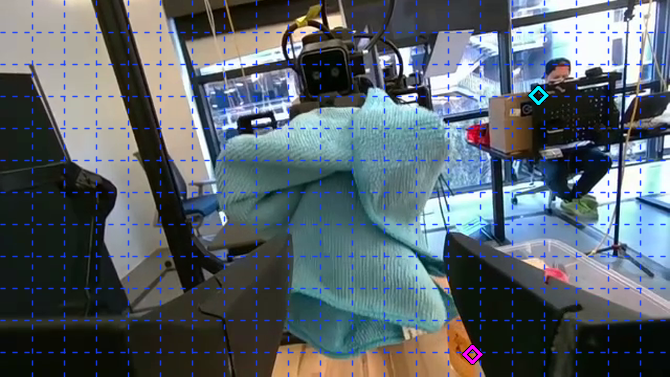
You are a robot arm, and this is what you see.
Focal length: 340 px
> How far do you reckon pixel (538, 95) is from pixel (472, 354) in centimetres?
Looks like 203 centimetres.
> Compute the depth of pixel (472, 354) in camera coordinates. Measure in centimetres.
Close to 50 centimetres.
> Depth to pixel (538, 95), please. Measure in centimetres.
It's about 206 centimetres away.
